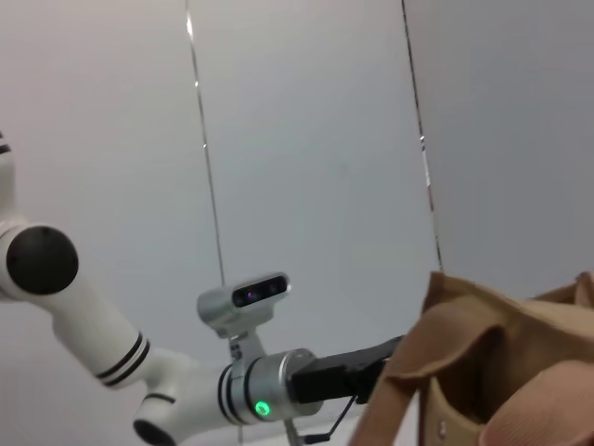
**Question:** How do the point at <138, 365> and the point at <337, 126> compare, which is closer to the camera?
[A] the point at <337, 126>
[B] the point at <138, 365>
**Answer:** [B] the point at <138, 365>

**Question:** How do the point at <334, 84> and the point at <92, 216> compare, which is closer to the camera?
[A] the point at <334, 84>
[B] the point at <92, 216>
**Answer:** [B] the point at <92, 216>

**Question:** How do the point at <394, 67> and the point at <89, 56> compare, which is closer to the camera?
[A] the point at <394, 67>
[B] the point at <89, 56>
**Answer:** [B] the point at <89, 56>

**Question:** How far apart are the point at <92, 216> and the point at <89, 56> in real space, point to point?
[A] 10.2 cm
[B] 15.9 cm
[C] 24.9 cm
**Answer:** [C] 24.9 cm

